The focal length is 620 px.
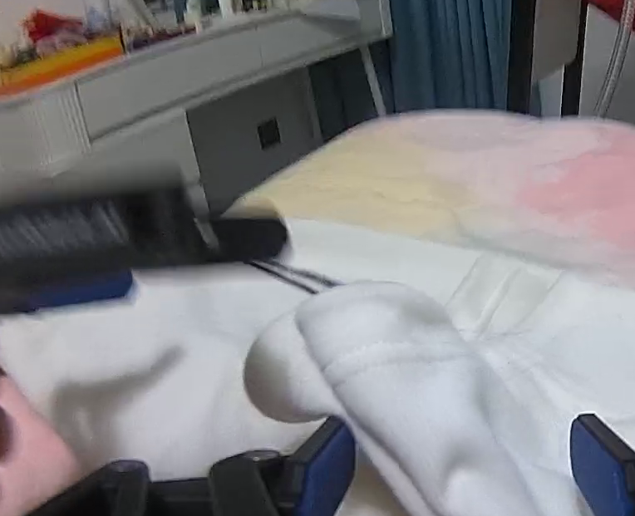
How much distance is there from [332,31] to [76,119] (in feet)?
2.754

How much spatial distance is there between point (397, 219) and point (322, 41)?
1314mm

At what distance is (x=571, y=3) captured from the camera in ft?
3.862

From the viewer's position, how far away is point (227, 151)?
6.788ft

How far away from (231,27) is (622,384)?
1407mm

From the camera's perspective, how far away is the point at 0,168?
1.472m

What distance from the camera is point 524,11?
101.3 cm

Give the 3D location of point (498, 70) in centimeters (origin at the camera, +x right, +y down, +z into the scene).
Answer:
(55.8, -61.1, 186.5)

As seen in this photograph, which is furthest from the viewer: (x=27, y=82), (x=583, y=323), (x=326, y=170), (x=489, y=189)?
(x=27, y=82)

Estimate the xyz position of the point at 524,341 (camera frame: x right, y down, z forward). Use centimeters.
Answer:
(10.5, 4.2, 30.2)

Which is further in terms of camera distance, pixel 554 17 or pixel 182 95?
pixel 182 95

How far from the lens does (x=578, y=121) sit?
620mm

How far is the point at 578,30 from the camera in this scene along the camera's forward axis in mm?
1268

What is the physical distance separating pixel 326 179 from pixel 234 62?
969 mm

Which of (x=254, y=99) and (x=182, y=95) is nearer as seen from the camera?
(x=182, y=95)

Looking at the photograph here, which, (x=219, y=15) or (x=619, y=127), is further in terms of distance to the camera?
(x=219, y=15)

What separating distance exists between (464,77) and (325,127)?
2.002ft

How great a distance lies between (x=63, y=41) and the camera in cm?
140.8

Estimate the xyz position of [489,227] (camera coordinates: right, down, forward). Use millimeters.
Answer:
(144, -27, 507)

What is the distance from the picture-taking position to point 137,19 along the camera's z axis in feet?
5.721

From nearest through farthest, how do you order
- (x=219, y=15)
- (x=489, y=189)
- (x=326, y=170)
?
(x=489, y=189) < (x=326, y=170) < (x=219, y=15)

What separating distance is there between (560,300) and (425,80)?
1.855m

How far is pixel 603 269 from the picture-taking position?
1.344 ft
